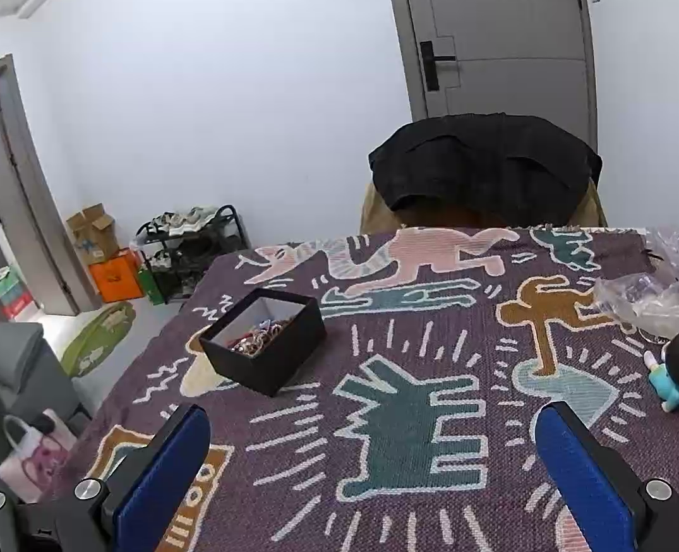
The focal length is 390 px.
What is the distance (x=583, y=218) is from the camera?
25.56 inches

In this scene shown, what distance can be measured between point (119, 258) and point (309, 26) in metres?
1.861

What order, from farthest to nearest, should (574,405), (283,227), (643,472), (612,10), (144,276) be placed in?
(144,276) → (283,227) → (612,10) → (574,405) → (643,472)

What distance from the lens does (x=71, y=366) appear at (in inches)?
76.40

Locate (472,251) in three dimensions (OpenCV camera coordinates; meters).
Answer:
(0.206, -0.040, 0.583)

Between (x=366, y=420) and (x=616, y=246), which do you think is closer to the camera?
(x=366, y=420)

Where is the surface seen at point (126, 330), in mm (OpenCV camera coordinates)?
(-1325, 318, 2131)

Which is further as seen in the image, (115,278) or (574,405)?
(115,278)

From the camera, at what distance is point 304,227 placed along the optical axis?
2.082 metres

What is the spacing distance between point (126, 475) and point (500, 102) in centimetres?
183.8

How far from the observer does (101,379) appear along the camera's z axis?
1752mm

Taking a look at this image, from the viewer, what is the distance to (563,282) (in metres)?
0.466

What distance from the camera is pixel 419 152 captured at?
77.5 cm

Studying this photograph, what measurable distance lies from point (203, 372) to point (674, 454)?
0.532 metres

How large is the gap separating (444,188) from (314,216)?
4.392ft

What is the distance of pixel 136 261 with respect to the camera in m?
2.338

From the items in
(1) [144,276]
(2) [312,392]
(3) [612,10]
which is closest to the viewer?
(2) [312,392]

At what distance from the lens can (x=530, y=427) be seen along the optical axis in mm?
298

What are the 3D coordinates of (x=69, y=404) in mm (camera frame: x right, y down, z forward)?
(-1208, 540, 1345)

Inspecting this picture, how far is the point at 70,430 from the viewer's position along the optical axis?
1327mm

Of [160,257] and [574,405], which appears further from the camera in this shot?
[160,257]

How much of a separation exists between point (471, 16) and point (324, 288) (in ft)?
4.882

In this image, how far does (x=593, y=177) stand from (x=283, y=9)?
60.39 inches
